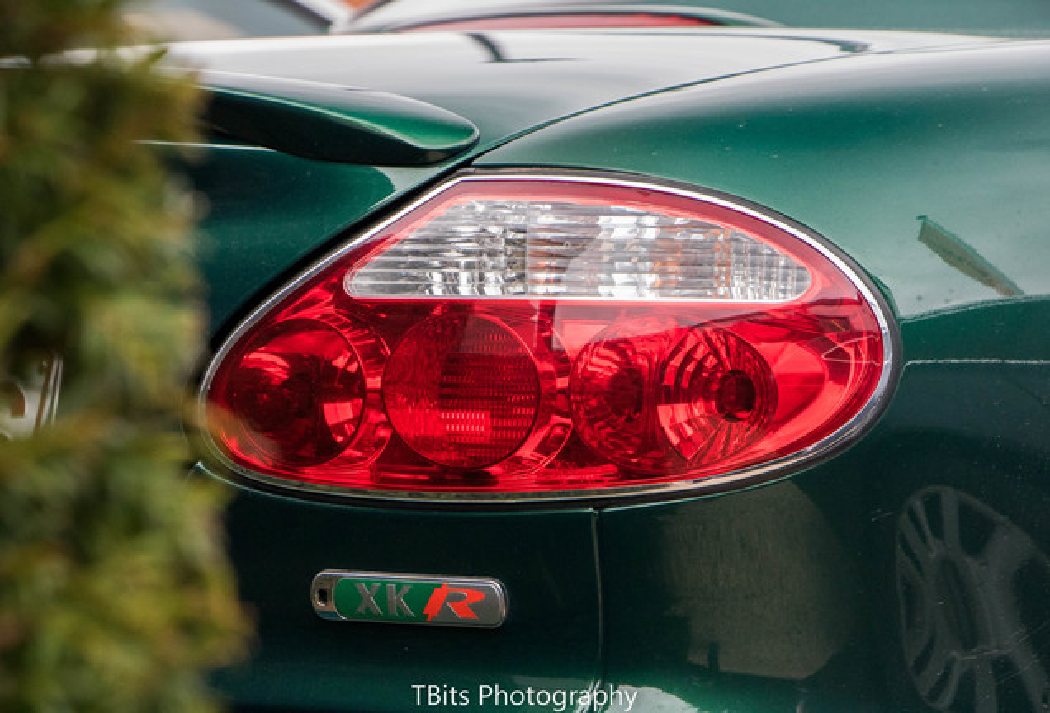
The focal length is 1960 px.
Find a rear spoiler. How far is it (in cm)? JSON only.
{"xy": [334, 121], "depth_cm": 112.0}
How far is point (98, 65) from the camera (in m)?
0.87
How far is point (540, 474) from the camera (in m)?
1.10
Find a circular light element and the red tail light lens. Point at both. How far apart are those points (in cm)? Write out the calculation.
Circular light element: pixel (461, 390), depth ~ 109.9 cm
Red tail light lens: pixel (553, 347), depth ~ 109.6 cm
Gap across the image ~ 5.7 cm
Depth gap = 109.9 - 109.6 = 0.3 cm
Total distance = sqrt(gap across the image**2 + depth gap**2) = sqrt(5.7**2 + 0.3**2) = 5.7 cm
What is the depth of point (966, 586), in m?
1.09
